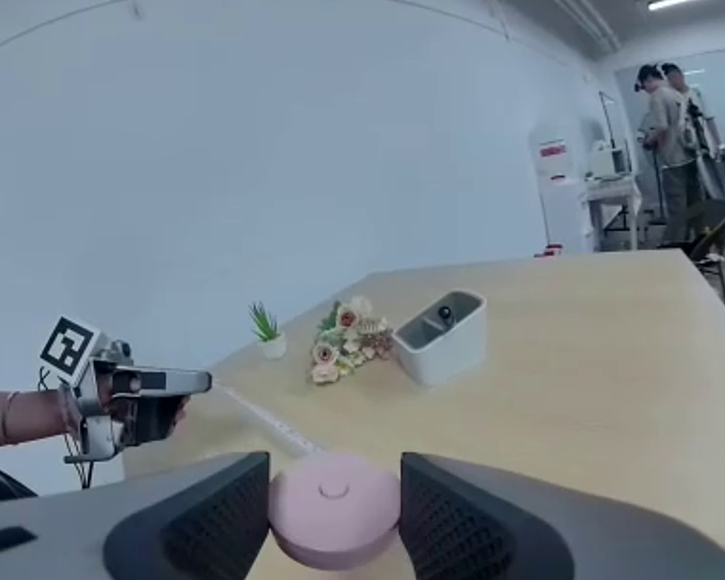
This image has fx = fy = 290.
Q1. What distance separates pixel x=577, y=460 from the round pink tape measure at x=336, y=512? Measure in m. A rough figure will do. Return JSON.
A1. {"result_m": 0.24}

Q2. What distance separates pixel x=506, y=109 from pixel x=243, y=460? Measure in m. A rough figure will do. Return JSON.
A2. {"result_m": 2.51}

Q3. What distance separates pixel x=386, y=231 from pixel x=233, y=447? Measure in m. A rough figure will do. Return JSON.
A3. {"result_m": 1.08}

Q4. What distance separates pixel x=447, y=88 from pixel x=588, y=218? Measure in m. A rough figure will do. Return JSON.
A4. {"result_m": 1.56}

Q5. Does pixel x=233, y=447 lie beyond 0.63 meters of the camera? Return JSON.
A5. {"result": false}

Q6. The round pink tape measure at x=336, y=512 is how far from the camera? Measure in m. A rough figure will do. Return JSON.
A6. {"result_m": 0.09}

